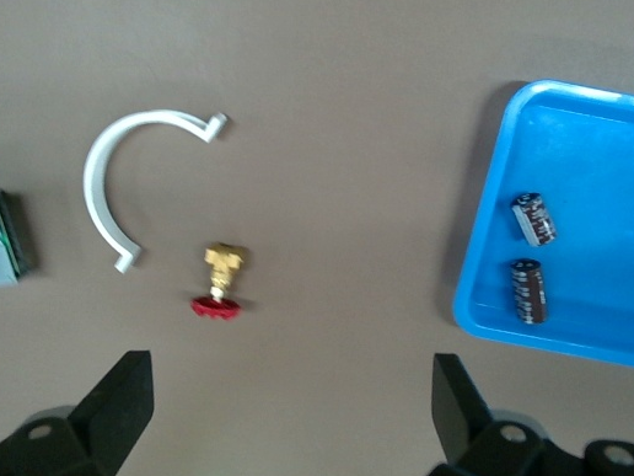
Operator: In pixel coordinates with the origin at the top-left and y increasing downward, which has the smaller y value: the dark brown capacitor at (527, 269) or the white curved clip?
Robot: the white curved clip
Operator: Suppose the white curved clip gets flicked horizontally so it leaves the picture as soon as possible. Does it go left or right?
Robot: left
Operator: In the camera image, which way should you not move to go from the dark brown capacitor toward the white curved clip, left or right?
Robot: right
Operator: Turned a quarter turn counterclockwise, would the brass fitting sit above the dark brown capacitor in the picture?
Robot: no
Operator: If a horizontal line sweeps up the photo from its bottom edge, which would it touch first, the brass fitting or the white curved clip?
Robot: the brass fitting
